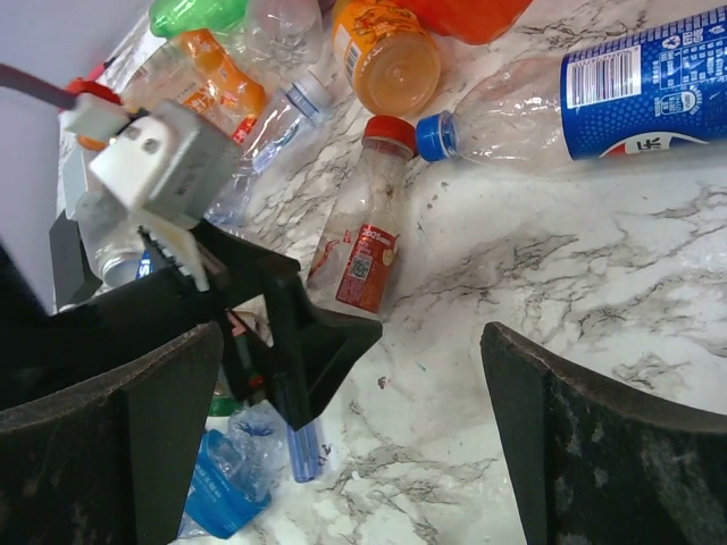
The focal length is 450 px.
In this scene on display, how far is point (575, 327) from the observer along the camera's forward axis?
10.37 inches

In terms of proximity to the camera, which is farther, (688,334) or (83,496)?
(688,334)

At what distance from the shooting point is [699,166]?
0.236 meters

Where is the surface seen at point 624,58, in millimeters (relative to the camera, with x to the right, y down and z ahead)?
(125, -105, 213)

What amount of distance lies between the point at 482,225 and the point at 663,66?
13.4 cm

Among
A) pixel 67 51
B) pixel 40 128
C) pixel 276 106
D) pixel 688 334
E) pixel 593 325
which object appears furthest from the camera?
pixel 40 128

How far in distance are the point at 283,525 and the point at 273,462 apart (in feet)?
0.188

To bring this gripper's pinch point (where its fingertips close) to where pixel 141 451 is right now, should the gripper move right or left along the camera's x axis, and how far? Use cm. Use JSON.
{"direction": "left", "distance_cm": 4.4}

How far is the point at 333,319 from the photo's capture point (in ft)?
0.770

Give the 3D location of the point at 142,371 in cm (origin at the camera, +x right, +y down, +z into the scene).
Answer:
(-5.2, 2.2, 10.3)

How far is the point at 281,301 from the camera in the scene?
0.632ft

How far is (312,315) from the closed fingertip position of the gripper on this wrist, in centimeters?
6.7

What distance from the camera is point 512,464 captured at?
0.395 ft

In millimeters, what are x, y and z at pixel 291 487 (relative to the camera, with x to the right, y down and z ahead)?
(-65, 183, 382)

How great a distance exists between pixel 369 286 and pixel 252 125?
0.738 feet

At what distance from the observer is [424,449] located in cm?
31.2

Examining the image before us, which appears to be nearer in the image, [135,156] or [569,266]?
[135,156]

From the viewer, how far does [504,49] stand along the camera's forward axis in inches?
12.26

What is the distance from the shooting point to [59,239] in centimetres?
69.5

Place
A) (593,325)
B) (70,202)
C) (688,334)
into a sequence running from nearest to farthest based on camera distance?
1. (688,334)
2. (593,325)
3. (70,202)

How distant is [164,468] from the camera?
0.108 metres

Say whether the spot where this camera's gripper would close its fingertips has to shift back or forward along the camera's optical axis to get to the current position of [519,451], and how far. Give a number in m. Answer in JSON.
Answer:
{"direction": "back", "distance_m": 0.035}

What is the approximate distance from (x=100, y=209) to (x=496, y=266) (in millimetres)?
547

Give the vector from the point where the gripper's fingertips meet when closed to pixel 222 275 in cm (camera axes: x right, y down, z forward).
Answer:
(-5.9, -2.0, 5.1)

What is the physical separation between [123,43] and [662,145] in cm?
79.8

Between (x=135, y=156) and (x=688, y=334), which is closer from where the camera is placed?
(x=135, y=156)
